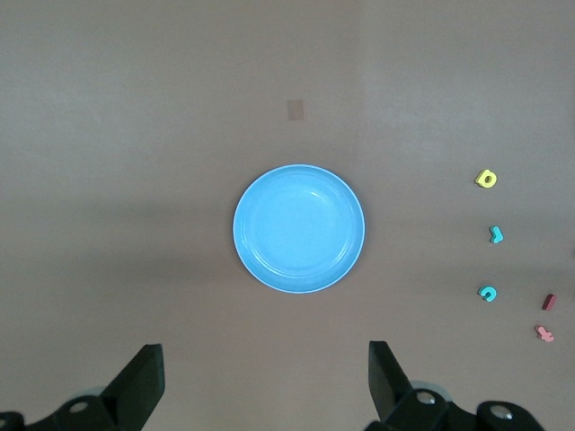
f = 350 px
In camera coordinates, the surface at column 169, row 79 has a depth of 0.509 meters.
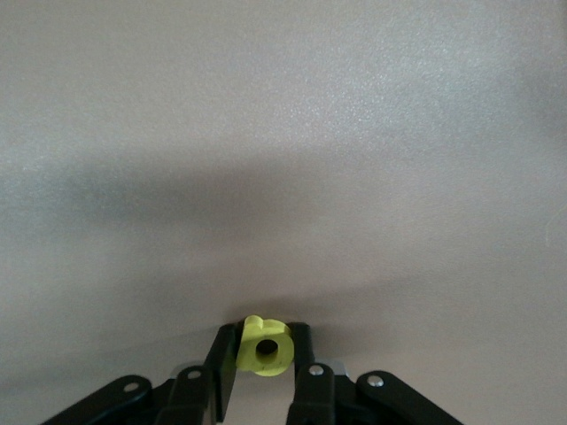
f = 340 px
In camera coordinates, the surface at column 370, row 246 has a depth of 0.156 meters.
